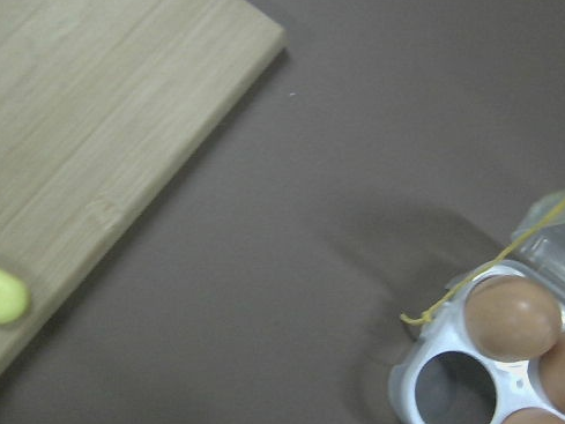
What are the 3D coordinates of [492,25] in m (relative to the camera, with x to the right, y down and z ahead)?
(0.131, -0.116, 0.329)

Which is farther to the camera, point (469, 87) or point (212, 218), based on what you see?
point (469, 87)

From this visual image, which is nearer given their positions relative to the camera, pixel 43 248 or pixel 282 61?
pixel 43 248

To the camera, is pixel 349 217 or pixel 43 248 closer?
pixel 43 248

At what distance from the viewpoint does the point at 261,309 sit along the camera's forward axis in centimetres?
28.4

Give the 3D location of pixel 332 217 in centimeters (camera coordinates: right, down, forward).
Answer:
(2.8, 0.3, 29.7)

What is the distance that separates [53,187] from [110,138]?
3.7 cm

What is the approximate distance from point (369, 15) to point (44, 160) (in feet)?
0.662

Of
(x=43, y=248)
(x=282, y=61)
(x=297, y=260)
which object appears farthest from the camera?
(x=282, y=61)

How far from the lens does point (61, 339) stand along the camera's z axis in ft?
0.900

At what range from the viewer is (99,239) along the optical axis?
0.888ft

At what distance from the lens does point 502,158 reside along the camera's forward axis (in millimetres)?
311

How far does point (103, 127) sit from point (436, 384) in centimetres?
21.8

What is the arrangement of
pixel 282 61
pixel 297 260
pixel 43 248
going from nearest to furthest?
pixel 43 248, pixel 297 260, pixel 282 61

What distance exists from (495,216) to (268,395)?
0.525 ft

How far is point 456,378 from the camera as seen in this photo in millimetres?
277

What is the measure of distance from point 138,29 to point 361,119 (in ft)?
0.434

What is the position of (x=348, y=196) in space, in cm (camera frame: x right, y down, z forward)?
(3.7, -0.8, 30.0)

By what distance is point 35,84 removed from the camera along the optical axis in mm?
284

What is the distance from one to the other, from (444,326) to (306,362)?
2.87 inches

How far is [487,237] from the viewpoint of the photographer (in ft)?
0.984

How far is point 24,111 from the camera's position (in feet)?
0.921

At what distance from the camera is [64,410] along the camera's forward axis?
0.877ft
